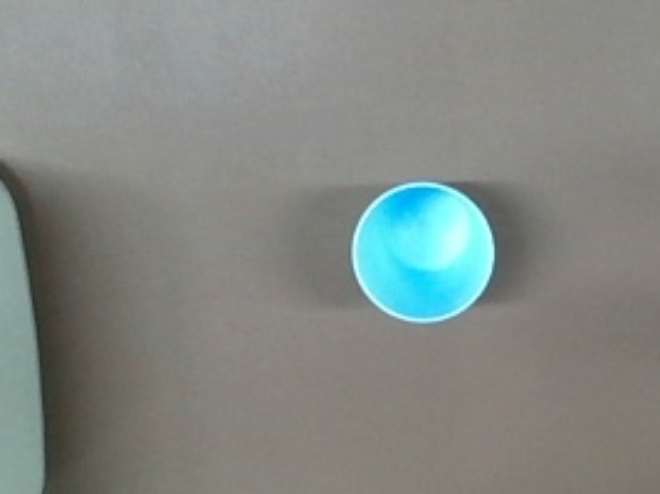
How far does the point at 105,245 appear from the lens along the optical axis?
0.629 meters

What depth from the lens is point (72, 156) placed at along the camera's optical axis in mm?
620

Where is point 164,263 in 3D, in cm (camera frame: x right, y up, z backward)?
(-10.4, -1.0, -62.6)

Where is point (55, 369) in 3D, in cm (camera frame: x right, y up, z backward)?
(-17.7, -8.0, -64.9)

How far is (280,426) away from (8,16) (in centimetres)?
31.0

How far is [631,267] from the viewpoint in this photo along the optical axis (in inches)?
23.14

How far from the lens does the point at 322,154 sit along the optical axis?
1.969ft

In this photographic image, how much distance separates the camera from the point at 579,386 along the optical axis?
0.606 meters

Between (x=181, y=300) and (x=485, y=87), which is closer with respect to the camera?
(x=485, y=87)

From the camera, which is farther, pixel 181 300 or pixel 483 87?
pixel 181 300

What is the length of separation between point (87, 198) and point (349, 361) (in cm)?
19.6

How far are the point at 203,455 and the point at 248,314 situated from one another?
10.1 centimetres

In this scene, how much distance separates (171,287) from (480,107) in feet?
0.748

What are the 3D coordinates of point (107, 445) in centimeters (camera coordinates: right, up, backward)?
(-14.5, -13.1, -65.5)

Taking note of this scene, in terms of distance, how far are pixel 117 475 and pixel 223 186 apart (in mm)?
209

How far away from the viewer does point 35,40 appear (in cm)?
60.9

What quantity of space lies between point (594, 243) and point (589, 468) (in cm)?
14.9

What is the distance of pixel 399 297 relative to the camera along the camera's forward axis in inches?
21.68

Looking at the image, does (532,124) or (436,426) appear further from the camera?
(436,426)

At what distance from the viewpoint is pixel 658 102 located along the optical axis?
56.6 cm

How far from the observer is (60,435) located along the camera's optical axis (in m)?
0.658
